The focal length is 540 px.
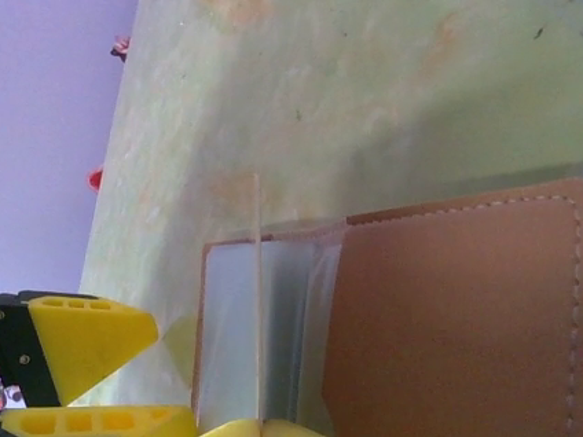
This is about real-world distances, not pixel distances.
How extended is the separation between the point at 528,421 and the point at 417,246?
1.44 inches

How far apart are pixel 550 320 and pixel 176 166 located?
26.1 cm

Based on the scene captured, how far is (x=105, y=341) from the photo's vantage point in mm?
263

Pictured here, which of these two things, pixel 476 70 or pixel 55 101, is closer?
pixel 476 70

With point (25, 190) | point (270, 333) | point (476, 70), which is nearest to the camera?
point (476, 70)

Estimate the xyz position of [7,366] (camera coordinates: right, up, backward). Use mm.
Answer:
(-138, -72, -247)

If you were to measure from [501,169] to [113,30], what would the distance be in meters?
0.689

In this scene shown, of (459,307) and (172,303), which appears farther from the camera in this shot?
(172,303)

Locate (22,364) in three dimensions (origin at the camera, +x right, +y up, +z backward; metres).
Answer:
(-0.131, -0.071, -0.249)

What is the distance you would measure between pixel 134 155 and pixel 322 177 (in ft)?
1.058

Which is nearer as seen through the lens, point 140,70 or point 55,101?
point 140,70

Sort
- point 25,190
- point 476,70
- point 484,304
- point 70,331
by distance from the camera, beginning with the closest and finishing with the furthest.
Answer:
1. point 484,304
2. point 476,70
3. point 70,331
4. point 25,190

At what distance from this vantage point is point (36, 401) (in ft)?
0.835

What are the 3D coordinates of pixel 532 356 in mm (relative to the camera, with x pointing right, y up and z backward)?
(35, -20, -80)

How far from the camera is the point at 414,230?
0.106 m

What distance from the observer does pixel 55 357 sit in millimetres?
255

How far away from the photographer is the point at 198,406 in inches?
7.15

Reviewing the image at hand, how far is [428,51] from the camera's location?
12.9cm

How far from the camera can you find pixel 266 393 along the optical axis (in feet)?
0.482

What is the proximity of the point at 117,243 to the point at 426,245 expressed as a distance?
0.372m

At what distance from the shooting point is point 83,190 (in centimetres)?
67.9

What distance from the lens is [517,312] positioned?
0.083m

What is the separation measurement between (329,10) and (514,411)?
5.53 inches
